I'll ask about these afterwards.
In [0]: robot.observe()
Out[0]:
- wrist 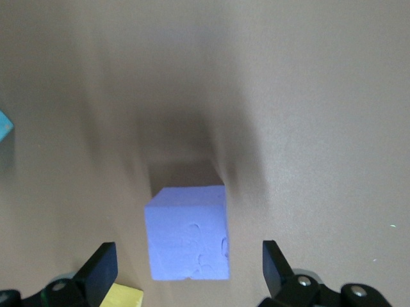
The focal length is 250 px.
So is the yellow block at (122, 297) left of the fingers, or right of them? My answer: left.
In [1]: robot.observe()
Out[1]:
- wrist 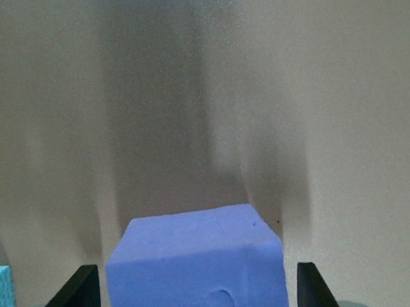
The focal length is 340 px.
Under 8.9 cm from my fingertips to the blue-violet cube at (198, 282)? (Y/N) Y
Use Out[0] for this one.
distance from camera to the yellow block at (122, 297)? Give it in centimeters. I'd say 23.0 cm.
